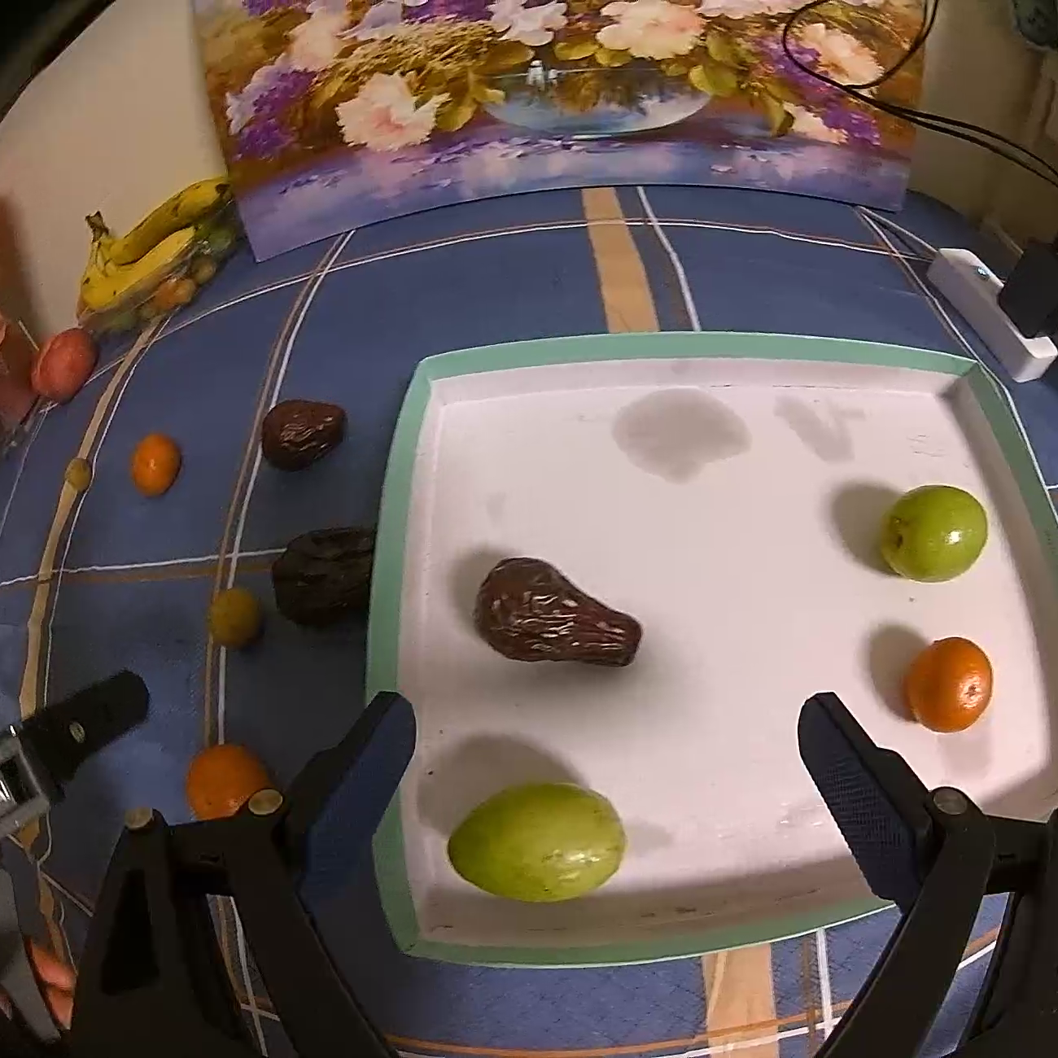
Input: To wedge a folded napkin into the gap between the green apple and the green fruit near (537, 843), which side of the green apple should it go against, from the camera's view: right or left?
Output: left
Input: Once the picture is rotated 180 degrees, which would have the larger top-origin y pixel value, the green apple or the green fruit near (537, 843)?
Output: the green apple
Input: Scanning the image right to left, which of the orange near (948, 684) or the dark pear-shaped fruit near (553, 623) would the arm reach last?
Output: the dark pear-shaped fruit
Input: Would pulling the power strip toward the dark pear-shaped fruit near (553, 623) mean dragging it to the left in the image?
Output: yes
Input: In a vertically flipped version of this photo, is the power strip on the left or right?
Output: right
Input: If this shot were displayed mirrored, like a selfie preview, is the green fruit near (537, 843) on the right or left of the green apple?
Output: right
